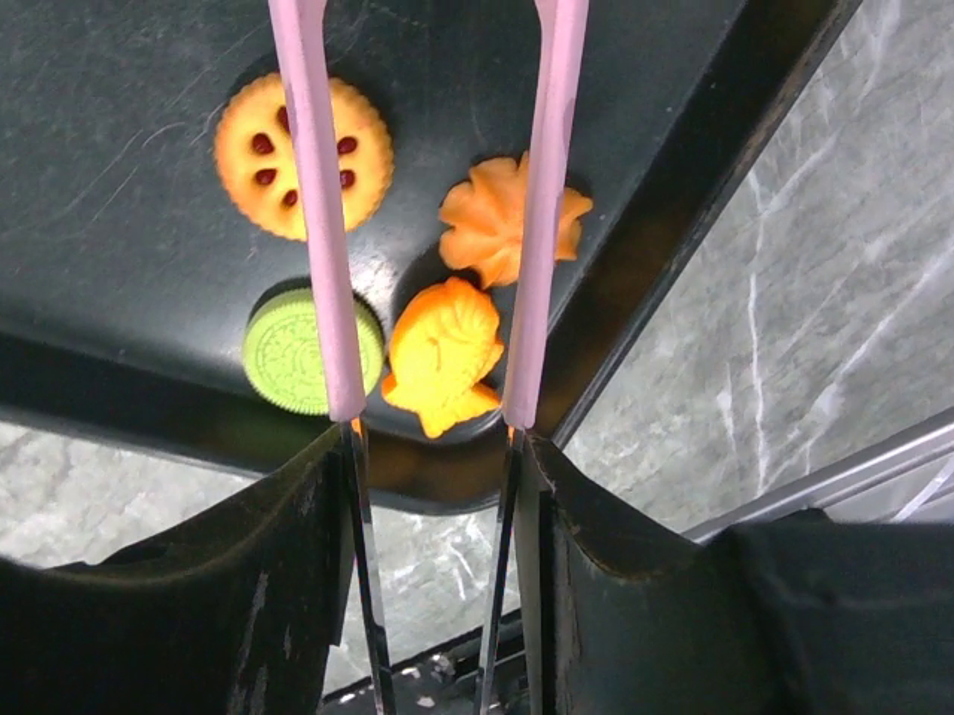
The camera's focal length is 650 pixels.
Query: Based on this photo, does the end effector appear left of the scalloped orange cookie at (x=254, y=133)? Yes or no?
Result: no
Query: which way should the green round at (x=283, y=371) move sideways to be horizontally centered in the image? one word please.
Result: right
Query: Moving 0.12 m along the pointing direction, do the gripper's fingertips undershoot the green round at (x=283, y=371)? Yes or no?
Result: no
